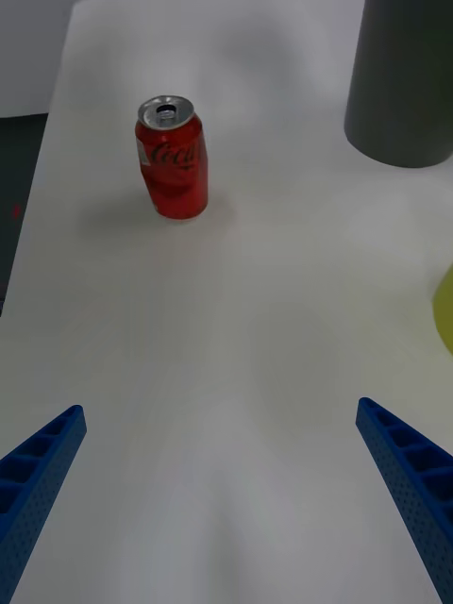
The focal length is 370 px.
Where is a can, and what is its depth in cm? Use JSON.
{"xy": [172, 158], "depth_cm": 35.7}
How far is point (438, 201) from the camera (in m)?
0.455
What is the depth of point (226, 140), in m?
0.524
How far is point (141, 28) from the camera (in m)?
0.726
